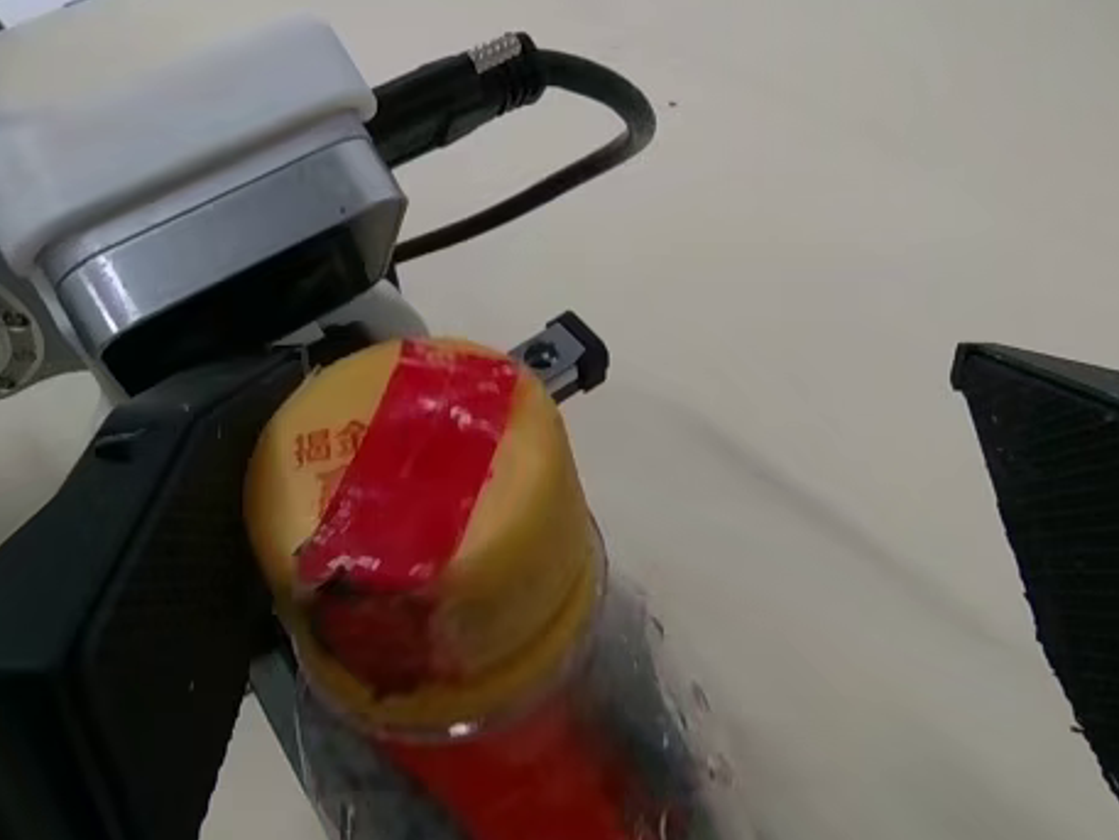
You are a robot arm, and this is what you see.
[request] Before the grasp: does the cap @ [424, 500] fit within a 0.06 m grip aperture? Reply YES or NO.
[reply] YES.
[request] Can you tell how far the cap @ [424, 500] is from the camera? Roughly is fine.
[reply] About 0.08 m.
